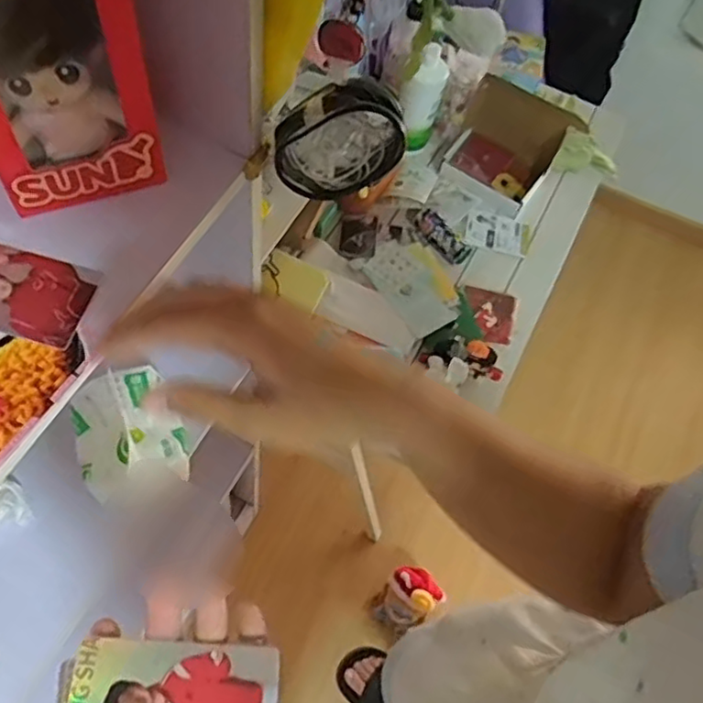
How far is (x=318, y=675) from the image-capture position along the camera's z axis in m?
1.387

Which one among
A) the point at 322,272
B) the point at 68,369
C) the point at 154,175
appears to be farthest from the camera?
the point at 322,272

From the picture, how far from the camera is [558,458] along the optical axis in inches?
15.56

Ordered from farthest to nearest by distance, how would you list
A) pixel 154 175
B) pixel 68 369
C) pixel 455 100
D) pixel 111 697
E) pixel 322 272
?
pixel 455 100 → pixel 322 272 → pixel 154 175 → pixel 68 369 → pixel 111 697

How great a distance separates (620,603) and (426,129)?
79.7 cm

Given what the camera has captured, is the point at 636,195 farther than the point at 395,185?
Yes

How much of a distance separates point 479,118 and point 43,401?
847mm

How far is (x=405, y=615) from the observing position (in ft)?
4.288

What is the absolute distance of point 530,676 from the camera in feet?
1.516

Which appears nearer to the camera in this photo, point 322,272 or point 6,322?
point 6,322

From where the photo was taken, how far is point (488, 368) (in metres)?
0.876

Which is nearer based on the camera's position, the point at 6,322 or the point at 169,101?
the point at 6,322

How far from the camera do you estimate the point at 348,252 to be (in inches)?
37.29

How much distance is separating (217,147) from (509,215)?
64.8 cm

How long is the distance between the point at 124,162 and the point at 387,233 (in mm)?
597

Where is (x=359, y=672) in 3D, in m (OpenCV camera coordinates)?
(0.014, 0.641, 1.309)

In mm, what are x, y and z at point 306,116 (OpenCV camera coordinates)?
(-31, -162, 434)

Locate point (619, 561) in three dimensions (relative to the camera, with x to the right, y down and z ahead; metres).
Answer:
(0.168, 0.132, 0.422)

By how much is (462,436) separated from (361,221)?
0.677 meters

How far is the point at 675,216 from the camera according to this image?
1771 mm

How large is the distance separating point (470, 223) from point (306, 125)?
0.600 m

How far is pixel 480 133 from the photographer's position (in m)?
1.032

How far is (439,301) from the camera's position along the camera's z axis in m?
0.905
